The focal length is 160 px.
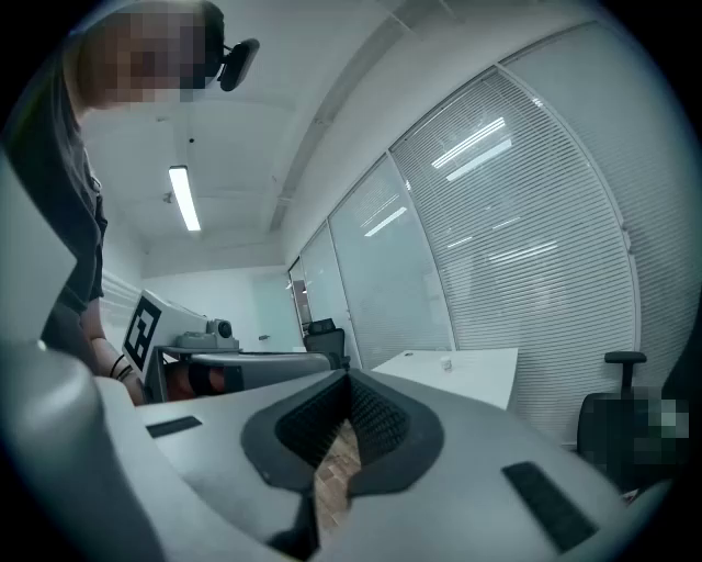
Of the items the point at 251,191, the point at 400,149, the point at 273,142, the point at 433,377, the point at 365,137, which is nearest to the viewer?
the point at 433,377

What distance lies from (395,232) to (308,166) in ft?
6.45

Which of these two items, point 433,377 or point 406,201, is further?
point 406,201

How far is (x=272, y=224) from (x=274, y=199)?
0.98 metres

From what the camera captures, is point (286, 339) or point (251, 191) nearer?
point (251, 191)

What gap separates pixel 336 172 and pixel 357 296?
1.41 meters

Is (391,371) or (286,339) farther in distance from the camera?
(286,339)

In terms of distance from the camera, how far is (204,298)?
2.40 m

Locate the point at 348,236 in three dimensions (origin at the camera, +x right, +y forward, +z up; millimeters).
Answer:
(-35, 1668, 496)

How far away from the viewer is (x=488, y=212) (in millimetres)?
703

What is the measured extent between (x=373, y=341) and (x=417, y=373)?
2.506ft

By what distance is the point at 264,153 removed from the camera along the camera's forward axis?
1.76m

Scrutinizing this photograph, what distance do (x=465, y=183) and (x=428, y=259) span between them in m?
0.52

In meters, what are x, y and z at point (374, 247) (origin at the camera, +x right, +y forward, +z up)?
(0.198, 1.404, 0.321)

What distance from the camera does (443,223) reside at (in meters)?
0.93

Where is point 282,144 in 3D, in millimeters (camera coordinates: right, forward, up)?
(-903, 1693, 1834)

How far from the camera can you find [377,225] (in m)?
1.35

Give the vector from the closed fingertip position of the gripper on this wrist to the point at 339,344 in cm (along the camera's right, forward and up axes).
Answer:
(-12.8, 167.1, -60.7)

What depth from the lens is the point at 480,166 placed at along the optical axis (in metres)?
0.67

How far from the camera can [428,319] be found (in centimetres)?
107.7

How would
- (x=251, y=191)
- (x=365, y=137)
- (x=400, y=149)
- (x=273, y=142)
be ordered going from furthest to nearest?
(x=251, y=191)
(x=273, y=142)
(x=365, y=137)
(x=400, y=149)

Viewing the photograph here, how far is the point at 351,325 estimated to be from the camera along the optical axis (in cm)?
176.5

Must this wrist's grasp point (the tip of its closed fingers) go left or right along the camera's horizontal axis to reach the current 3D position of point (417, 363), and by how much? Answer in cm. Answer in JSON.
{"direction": "right", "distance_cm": 40.5}

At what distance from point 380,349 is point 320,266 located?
1.30 meters

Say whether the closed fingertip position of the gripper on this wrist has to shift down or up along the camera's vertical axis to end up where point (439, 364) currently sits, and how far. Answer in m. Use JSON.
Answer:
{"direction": "down", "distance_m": 0.390}

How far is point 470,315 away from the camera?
85.5 centimetres

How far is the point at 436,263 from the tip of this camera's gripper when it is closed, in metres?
1.06
